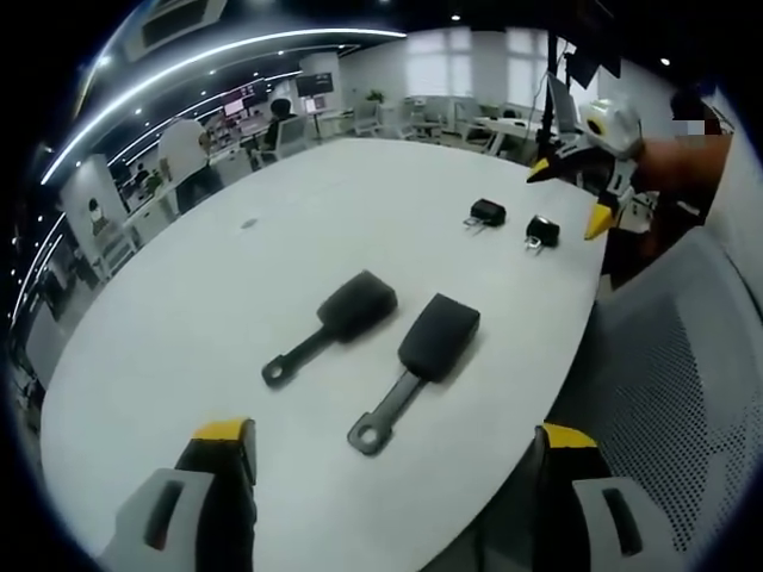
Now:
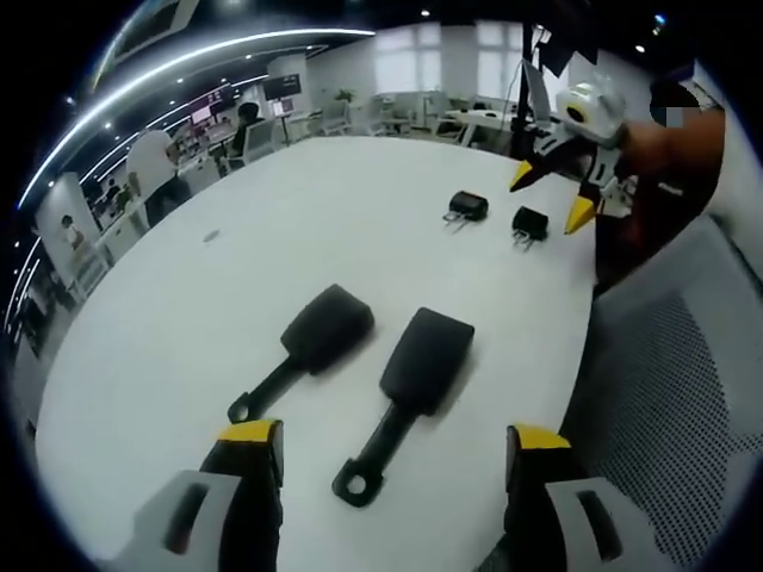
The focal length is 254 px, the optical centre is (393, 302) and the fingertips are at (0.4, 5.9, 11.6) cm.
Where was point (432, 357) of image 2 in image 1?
[443, 334]
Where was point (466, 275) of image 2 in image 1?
[480, 272]
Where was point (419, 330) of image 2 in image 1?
[433, 312]
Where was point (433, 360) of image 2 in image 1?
[443, 337]
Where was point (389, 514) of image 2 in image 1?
[397, 465]
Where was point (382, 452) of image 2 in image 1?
[393, 410]
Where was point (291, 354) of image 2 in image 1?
[325, 325]
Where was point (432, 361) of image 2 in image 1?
[442, 338]
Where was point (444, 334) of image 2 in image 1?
[454, 316]
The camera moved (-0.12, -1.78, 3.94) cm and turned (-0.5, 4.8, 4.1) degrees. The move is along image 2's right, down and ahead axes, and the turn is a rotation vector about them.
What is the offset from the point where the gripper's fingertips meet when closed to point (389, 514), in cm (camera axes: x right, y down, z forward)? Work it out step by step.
Match in image 1: (397, 465)
Lens distortion: too large to triangulate
Depth ≈ 12.4 cm
Right of the camera ≈ -0.3 cm
Down from the camera ≈ 13.9 cm
From the fingertips = (right, down, depth) - fingertips = (-0.3, 13.9, 12.4) - (0.4, 5.9, 11.6) = (-0.7, 8.0, 0.8) cm
If I closed now, would that point be between the fingertips? no
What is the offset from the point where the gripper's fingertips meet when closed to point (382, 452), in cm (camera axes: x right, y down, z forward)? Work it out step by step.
Match in image 1: (393, 410)
Lens distortion: too large to triangulate
Depth ≈ 15.2 cm
Right of the camera ≈ -0.8 cm
Down from the camera ≈ 10.3 cm
From the fingertips = (right, down, depth) - fingertips = (-0.8, 10.3, 15.2) - (0.4, 5.9, 11.6) = (-1.2, 4.4, 3.6) cm
If I closed now, would that point be between the fingertips? no
